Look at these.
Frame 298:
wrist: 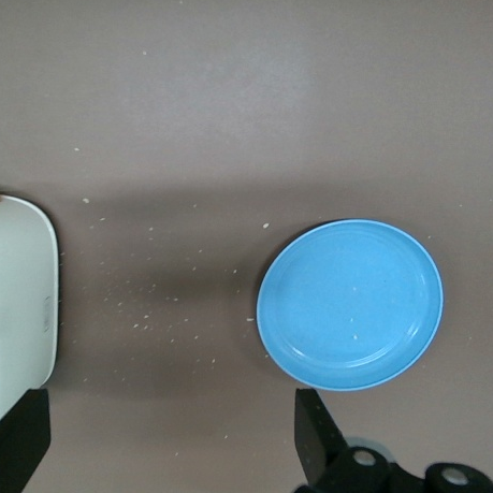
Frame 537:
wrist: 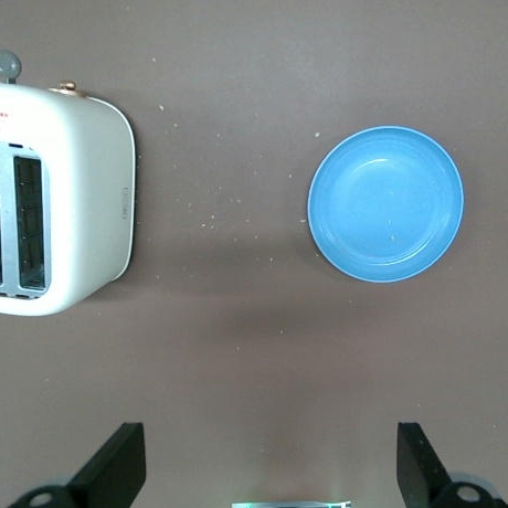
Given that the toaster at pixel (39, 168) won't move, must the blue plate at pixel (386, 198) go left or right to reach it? Left
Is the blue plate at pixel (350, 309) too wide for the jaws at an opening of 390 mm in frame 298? No
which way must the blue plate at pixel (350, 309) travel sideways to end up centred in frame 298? Left
